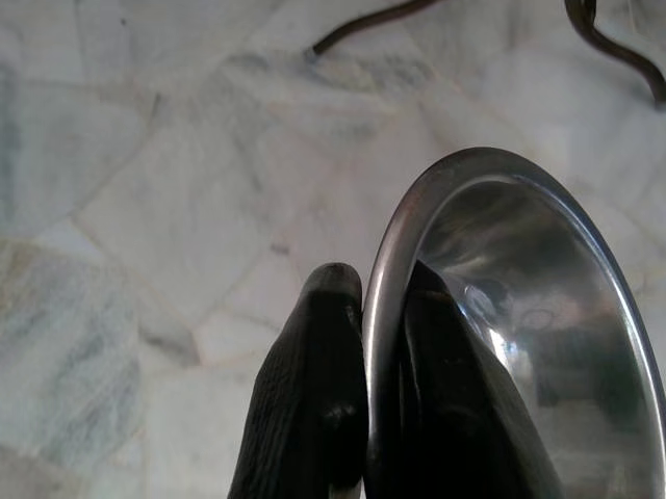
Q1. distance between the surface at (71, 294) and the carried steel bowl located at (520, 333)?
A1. Roughly 0.828 metres in a straight line.

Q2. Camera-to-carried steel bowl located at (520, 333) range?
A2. 0.155 metres, roughly.

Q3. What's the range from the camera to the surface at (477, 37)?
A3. Somewhere near 0.841 metres.

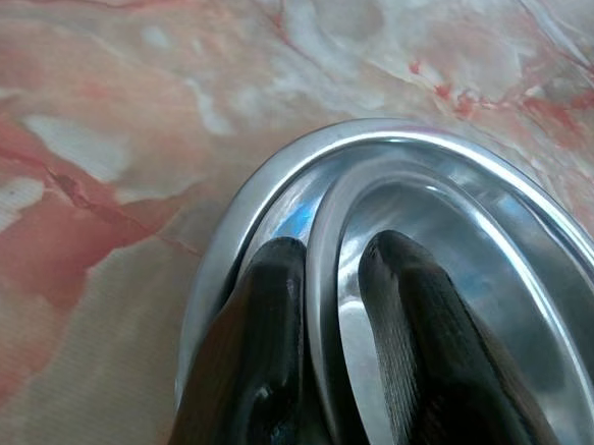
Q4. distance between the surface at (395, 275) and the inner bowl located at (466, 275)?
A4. Roughly 0.095 metres in a straight line.

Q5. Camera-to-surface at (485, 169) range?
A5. 0.155 metres, roughly.

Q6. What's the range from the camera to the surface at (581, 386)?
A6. Somewhere near 0.145 metres.

